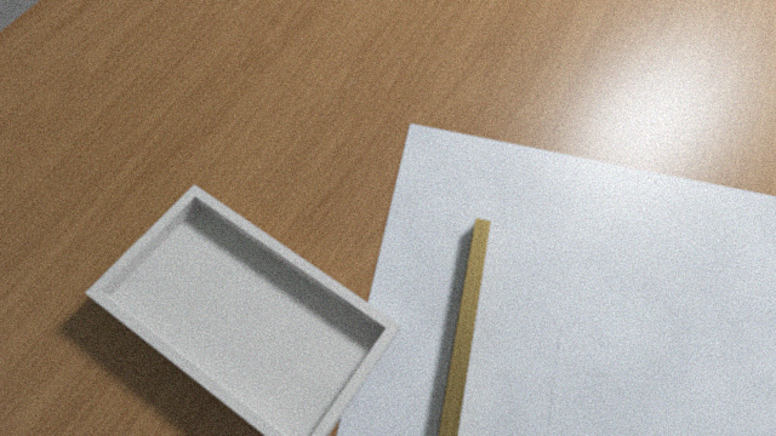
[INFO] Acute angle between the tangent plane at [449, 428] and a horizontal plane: 0°
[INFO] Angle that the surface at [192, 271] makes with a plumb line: 90°
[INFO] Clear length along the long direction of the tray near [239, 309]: 136 millimeters
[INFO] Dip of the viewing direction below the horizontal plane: 63°
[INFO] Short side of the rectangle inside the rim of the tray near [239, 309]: 71 millimeters
